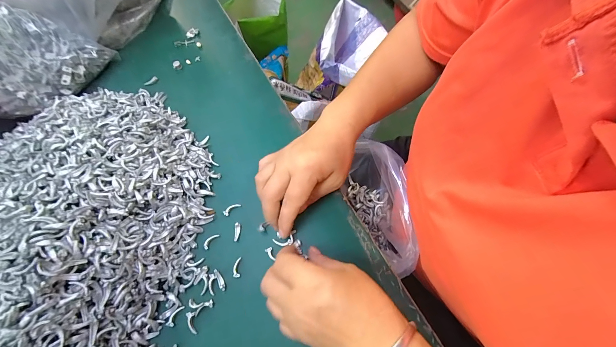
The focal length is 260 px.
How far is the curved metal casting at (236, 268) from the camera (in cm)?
27.6
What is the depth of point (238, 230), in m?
0.29
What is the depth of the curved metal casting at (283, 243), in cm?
28.0
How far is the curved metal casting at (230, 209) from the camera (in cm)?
30.1
